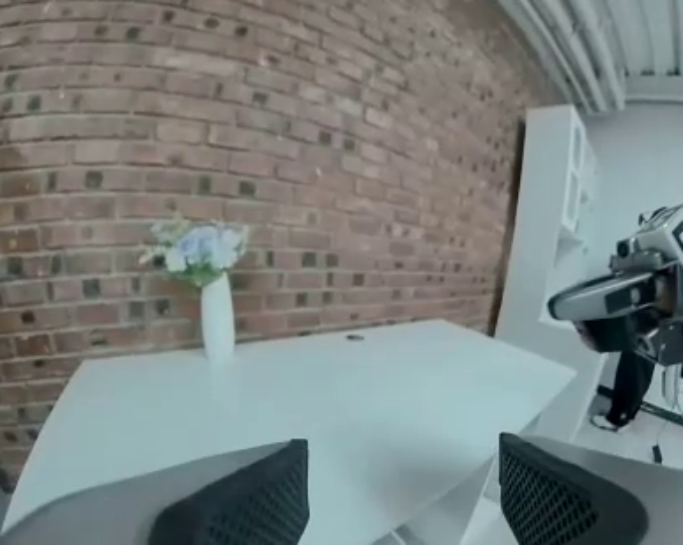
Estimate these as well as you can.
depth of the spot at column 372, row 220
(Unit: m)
0.889 m
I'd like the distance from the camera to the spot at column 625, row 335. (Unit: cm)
18.3 cm
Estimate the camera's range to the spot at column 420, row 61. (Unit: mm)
866 mm
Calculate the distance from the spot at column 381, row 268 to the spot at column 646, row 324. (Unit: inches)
31.2 in
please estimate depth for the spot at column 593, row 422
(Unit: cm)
120.4 cm
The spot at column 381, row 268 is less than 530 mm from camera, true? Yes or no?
no
